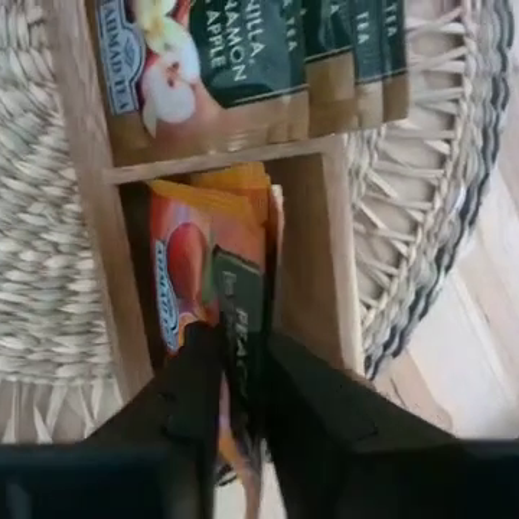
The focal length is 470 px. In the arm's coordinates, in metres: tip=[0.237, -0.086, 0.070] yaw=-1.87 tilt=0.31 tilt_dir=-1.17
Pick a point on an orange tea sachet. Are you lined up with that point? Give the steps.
Orange tea sachet: at (193, 274)
Spot straight below the gripper: (169, 277)
Gap right in the image ≈ -0.010 m (measured parallel to the ground, though from here the point appears right of the landing spot)
Gap up in the image ≈ 0.016 m
Image right, in the arm's axes = (cos(yaw), sin(yaw)) = (cos(-1.87), sin(-1.87)) = (-0.295, -0.956)
Image up, in the arm's axes = (-sin(yaw), cos(yaw)) = (0.956, -0.295)
Move = gap right × image right + gap up × image up = -0.010 × (-0.295, -0.956) + 0.016 × (0.956, -0.295) = (0.018, 0.005) m
New position = tip + move = (0.237, -0.086) + (0.018, 0.005) = (0.255, -0.081) m
Distance to move = √(0.018² + 0.005²) = 0.019 m
Lined up (within 0.02 m)? 0.019 < 0.02, so yes
